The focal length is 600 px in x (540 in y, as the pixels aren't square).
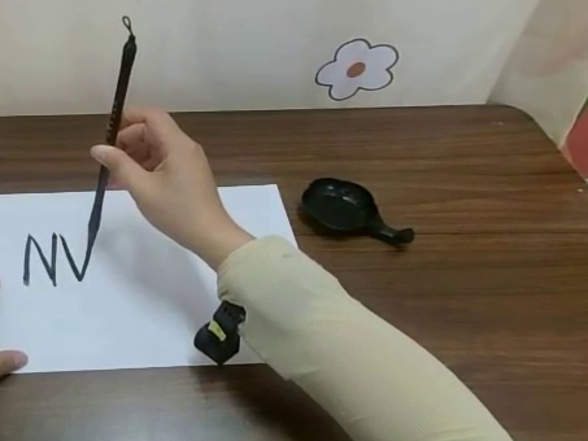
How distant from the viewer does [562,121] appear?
30.75 inches

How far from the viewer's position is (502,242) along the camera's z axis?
664 millimetres

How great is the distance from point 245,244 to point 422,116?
41.9 centimetres

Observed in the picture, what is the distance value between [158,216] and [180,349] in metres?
0.140

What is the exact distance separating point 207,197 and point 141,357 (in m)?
0.162

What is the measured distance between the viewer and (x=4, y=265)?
0.508m

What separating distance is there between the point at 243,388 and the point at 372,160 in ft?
1.058

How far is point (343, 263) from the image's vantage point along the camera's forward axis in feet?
1.976

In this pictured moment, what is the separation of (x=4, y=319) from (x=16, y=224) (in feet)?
0.368

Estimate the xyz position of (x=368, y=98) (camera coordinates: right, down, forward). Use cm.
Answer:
(8.4, -16.0, 76.3)

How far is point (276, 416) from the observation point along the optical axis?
484 mm

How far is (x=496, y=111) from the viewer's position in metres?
0.808

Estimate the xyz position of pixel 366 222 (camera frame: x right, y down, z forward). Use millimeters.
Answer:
(65, 1, 628)

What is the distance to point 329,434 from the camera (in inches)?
19.14

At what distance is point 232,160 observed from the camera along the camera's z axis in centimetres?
67.1

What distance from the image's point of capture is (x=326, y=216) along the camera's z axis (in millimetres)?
625

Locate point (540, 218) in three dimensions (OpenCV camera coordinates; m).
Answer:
(0.233, -0.005, 0.705)
